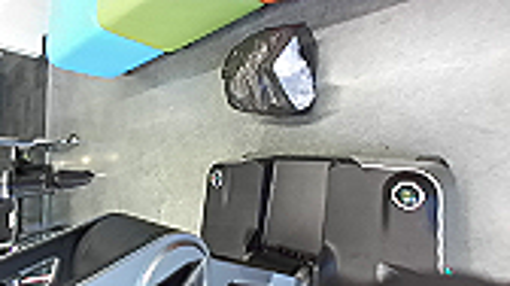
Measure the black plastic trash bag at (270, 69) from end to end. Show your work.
Actual span ≈ 32.0 cm
Opposite edges: (226, 69), (314, 69)
Span in pixels = 314 − 226 = 88 px
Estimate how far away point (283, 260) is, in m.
0.68
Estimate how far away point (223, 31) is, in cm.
129.3
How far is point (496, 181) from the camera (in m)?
0.69
